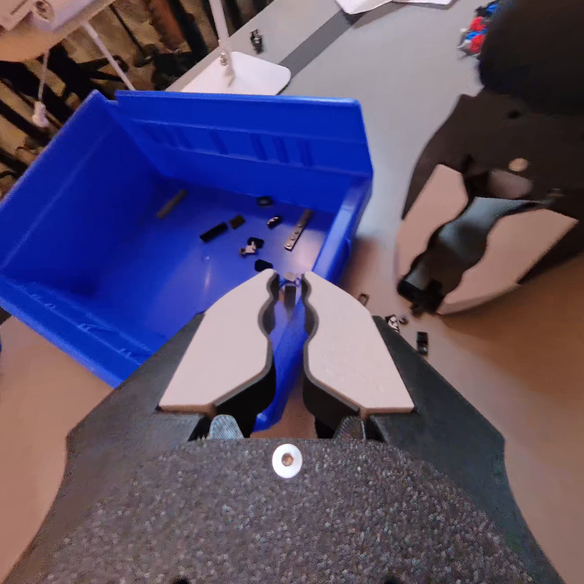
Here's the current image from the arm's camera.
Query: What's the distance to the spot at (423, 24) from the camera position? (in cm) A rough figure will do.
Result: 32 cm
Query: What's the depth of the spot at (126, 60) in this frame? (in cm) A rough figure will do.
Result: 211 cm
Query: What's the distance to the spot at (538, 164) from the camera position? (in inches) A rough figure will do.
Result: 5 in
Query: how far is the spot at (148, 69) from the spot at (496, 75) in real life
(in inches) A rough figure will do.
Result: 112 in
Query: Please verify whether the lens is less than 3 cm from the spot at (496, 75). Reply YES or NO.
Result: NO
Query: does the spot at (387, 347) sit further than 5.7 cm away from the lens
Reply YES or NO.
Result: YES
